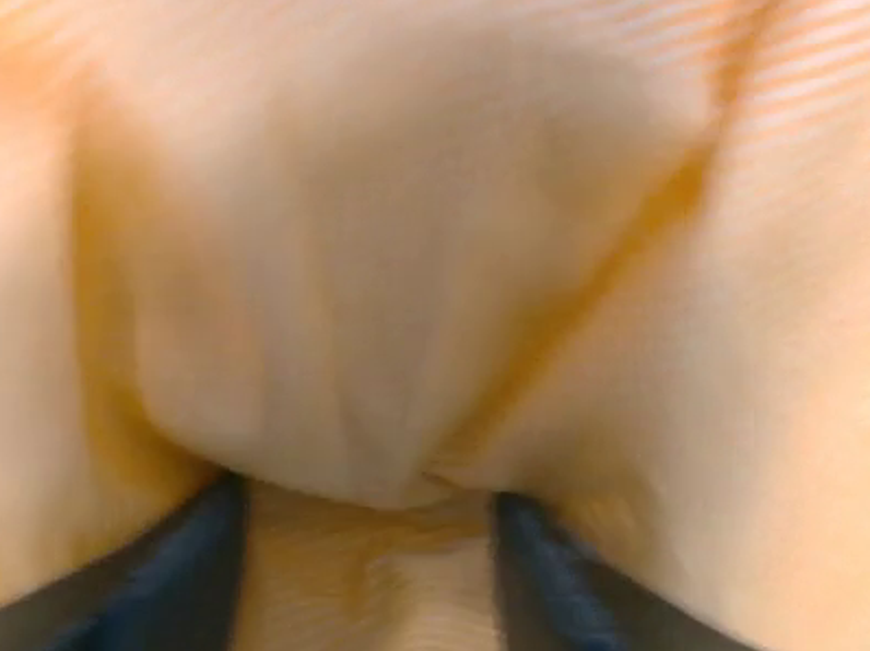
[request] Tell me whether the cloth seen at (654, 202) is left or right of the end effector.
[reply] right
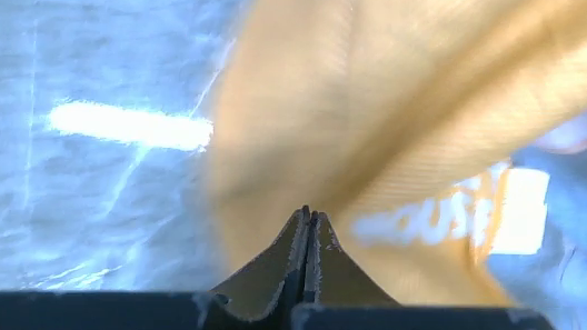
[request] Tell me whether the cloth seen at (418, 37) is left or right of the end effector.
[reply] right
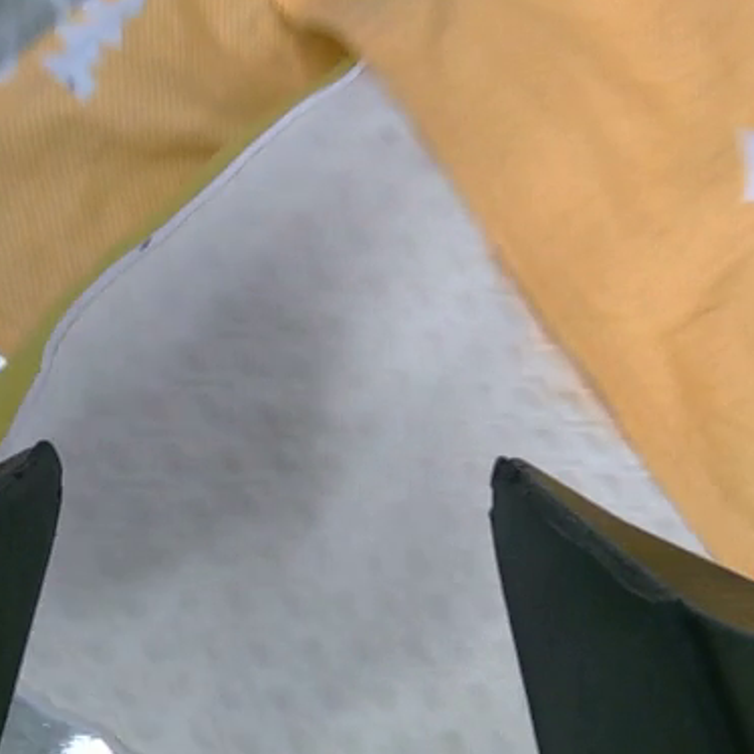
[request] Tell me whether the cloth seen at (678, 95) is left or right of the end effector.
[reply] right
